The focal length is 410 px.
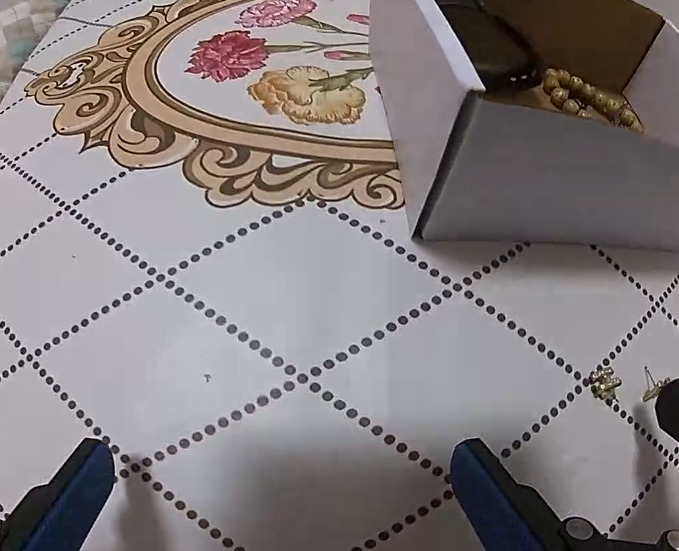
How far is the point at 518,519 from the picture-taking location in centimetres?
7.1

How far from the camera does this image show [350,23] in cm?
20.5

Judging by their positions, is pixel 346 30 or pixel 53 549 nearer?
pixel 53 549

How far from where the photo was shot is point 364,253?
0.473 feet

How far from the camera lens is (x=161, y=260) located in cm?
13.9

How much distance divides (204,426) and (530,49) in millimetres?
203

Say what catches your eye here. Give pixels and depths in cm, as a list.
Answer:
- box [576, 175]: 11.0 cm

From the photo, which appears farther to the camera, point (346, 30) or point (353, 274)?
point (346, 30)

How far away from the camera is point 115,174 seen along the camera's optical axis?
0.154 m

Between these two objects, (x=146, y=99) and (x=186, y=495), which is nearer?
(x=186, y=495)

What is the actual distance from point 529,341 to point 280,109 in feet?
0.454

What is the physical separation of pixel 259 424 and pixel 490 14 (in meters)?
0.183

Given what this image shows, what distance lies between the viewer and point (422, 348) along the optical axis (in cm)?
13.1

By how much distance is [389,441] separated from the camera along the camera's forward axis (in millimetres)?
119

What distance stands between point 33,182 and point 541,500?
0.229 metres

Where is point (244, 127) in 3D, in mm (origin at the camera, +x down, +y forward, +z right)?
(-65, 166, -39)

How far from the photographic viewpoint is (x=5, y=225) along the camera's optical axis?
14.2 centimetres

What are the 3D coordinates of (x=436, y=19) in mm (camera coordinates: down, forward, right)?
(-71, 96, 29)
